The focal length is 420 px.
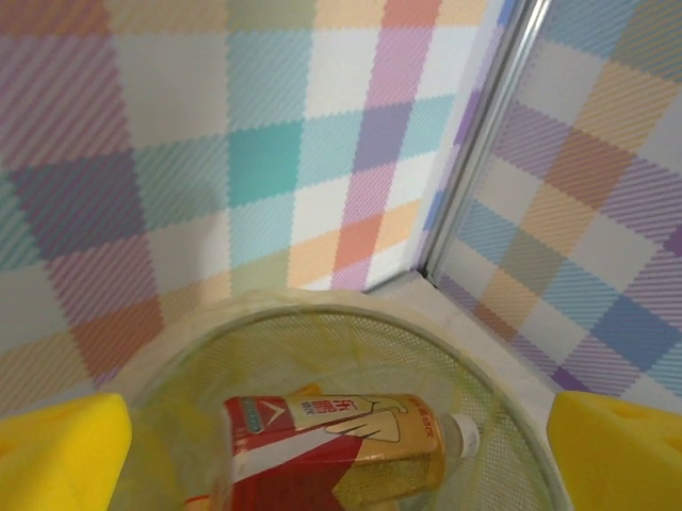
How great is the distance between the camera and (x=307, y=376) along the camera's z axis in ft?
1.139

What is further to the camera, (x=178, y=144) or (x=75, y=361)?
(x=75, y=361)

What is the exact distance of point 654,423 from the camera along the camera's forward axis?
7.2cm

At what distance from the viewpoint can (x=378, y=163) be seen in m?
0.567

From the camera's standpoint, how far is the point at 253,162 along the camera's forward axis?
0.432 meters

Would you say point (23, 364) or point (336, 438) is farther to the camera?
point (23, 364)

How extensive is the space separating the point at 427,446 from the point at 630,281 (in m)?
0.482

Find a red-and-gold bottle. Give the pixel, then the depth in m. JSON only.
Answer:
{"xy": [330, 442], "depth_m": 0.239}

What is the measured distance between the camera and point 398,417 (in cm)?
26.6

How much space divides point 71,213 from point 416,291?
1.877 ft

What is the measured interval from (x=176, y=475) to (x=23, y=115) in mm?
271

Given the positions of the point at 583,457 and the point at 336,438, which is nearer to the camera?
the point at 583,457

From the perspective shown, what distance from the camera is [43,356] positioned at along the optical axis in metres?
0.407

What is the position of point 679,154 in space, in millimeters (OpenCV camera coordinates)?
(410, -122, 494)

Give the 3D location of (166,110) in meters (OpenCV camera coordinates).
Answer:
(-0.139, -0.121, 0.343)

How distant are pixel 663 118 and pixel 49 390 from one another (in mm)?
759

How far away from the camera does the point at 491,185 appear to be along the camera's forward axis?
0.698 m

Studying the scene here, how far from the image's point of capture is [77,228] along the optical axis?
354 mm
